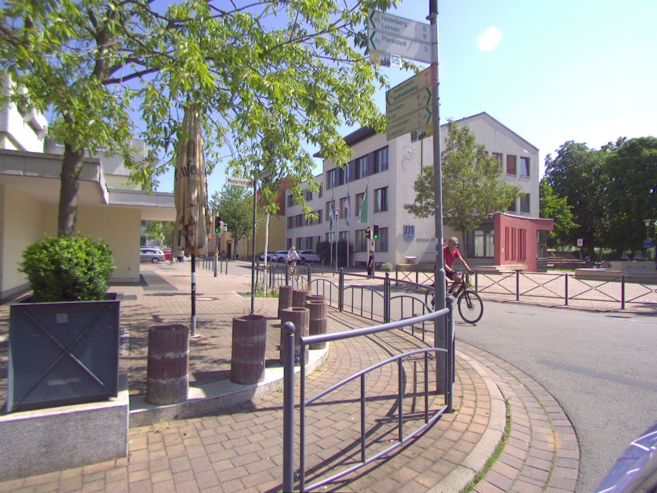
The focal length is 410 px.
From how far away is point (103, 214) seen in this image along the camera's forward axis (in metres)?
14.6

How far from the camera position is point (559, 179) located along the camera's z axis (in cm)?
5012

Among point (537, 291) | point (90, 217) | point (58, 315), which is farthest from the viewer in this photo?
point (537, 291)

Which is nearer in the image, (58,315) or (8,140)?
(58,315)

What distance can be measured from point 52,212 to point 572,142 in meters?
55.7

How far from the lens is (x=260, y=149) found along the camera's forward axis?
7.69 meters

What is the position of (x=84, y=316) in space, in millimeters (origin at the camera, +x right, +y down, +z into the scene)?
(-4532, 1258, 7453)

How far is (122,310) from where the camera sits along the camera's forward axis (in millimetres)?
8264

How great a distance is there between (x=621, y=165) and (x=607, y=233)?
42.3ft

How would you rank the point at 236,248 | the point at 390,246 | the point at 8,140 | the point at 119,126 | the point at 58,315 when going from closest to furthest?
1. the point at 119,126
2. the point at 58,315
3. the point at 8,140
4. the point at 390,246
5. the point at 236,248

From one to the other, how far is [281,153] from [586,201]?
50593 millimetres

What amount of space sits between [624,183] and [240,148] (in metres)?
48.5

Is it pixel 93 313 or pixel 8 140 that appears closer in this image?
pixel 93 313

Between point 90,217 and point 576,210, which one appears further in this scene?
point 576,210

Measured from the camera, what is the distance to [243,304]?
9.82 meters

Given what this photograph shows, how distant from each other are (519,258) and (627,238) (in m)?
20.3

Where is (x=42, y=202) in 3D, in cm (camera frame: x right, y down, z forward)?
(-961, -142, 1341)

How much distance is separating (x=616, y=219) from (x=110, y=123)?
5630 cm

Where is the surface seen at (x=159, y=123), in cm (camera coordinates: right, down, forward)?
(-149, -105, 354)

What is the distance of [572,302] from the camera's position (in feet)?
46.8

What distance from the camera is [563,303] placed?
14.0 metres

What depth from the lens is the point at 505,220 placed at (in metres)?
31.3

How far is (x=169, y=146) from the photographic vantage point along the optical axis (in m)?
3.53
